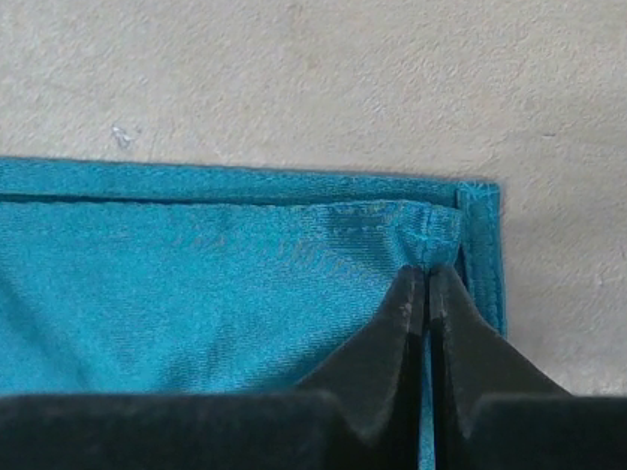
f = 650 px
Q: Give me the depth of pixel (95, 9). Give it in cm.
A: 16.2
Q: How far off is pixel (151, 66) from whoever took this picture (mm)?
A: 162
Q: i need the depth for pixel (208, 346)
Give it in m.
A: 0.170
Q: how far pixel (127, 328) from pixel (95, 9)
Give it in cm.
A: 7.7
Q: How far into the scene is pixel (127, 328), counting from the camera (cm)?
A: 17.3
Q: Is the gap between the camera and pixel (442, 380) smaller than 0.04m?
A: No
